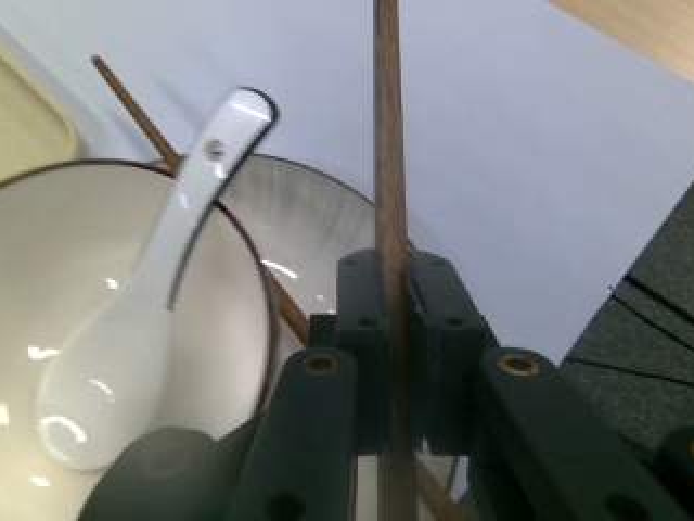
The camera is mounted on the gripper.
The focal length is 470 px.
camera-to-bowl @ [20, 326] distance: 15.6 cm.
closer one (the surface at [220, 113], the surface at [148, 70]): The surface at [220, 113].
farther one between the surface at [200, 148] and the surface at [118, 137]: The surface at [118, 137].
